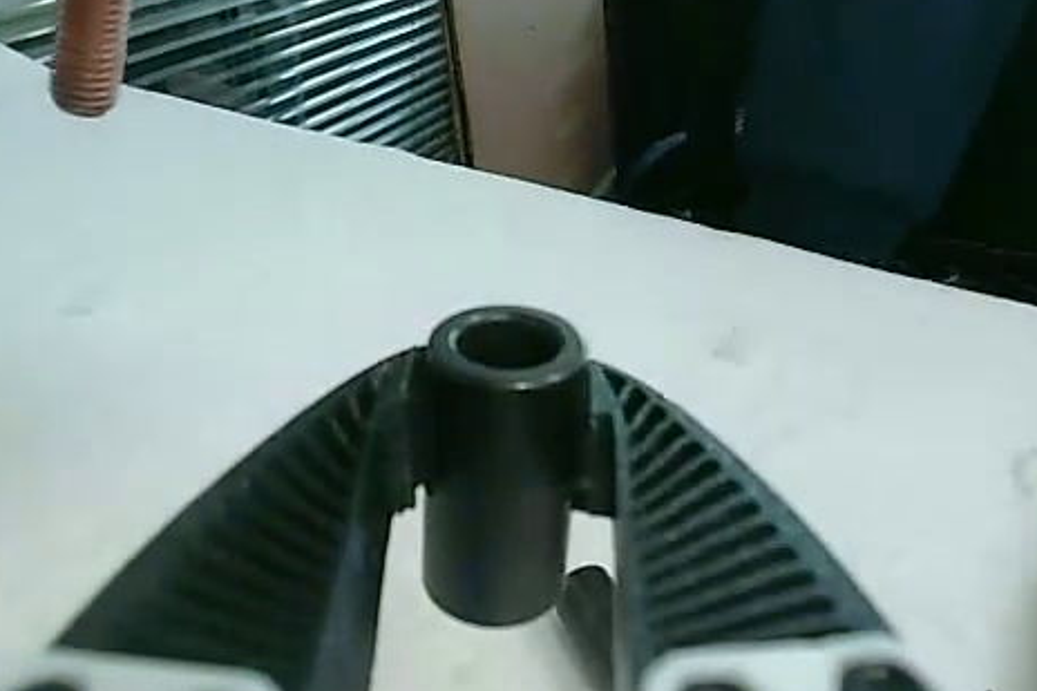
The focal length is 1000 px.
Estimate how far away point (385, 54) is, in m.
1.38
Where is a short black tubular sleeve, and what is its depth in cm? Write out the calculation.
Pixel: (503, 455)
Edges: (483, 625), (517, 307)
Apparent size = √((517 − 483)² + (625 − 307)²) = 320 px
True size ≈ 4.2 cm
Distance from the camera = focal length × true size / apparent size = 1000 × 4.2 / 320 = 13.1 cm
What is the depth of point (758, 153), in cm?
54.8
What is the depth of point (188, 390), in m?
0.35
